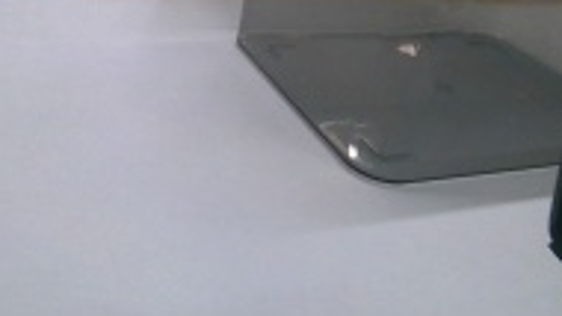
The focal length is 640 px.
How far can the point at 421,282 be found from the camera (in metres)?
0.256

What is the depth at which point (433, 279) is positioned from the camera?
10.19 inches

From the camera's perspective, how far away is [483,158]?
0.325 m

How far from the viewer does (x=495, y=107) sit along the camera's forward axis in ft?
1.007

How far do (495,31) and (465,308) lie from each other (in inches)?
4.46

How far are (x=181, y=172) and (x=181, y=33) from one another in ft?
0.501

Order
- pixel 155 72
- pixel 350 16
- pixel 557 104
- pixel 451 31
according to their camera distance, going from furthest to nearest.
pixel 155 72
pixel 557 104
pixel 350 16
pixel 451 31

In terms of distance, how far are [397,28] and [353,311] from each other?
0.112 m

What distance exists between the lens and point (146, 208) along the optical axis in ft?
0.831

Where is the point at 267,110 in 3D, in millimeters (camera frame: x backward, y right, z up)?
(-342, -8, 26)

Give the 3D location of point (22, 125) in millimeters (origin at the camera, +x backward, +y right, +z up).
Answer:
(-280, -118, 14)

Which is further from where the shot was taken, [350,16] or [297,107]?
[297,107]

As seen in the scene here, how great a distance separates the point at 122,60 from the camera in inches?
13.98

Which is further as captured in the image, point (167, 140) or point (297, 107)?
point (297, 107)

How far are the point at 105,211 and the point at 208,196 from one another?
0.045 metres

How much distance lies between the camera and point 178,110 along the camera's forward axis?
32.3 centimetres

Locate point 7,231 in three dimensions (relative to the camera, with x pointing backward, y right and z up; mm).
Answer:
(-225, -99, -27)

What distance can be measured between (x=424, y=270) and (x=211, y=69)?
17.1 centimetres

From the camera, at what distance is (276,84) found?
360mm

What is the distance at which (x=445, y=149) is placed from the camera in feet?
1.013

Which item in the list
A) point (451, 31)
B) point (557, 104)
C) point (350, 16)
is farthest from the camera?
point (557, 104)

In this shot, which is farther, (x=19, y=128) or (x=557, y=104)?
(x=557, y=104)

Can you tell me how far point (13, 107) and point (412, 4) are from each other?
0.185m
